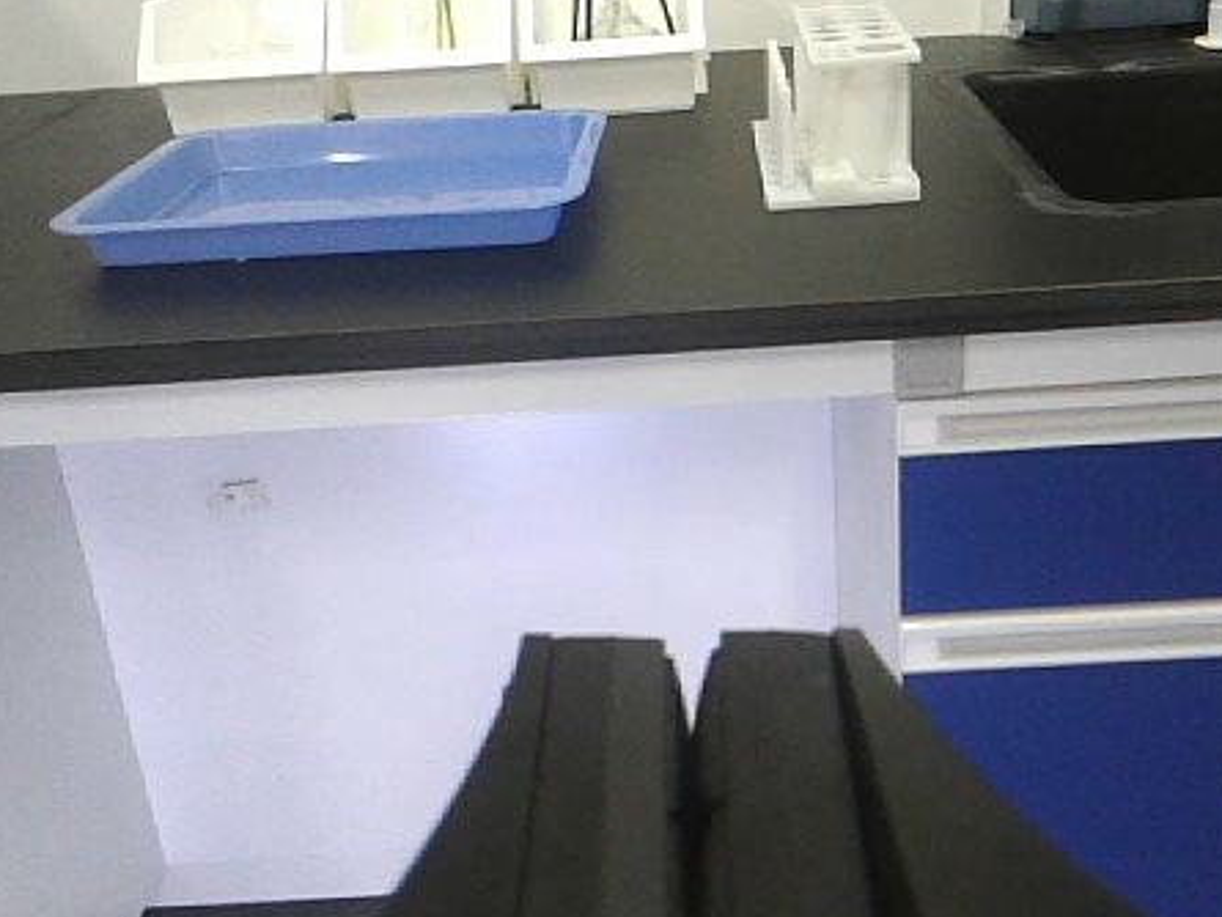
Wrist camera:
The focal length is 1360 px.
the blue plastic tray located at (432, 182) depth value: 104 centimetres
